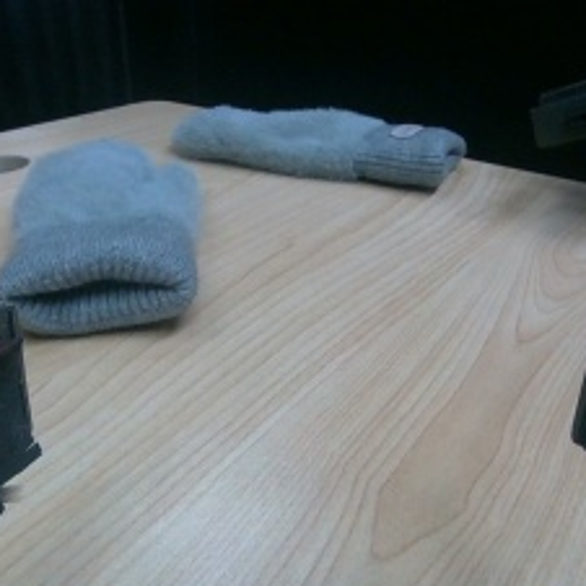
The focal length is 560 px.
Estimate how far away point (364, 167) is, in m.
0.391
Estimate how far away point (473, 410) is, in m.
0.196
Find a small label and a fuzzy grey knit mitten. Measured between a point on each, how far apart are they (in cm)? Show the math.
Small label: at (408, 130), depth ≈ 39.1 cm
Fuzzy grey knit mitten: at (97, 270), depth ≈ 21.9 cm
Gap in the image plane ≈ 20.3 cm
Depth gap = 39.1 − 21.9 = 17.2 cm
Straight-line distance = √(gap in the image plane² + depth gap²) = √(20.3² + 17.2²) = 26.6 cm
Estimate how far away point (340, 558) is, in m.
0.145
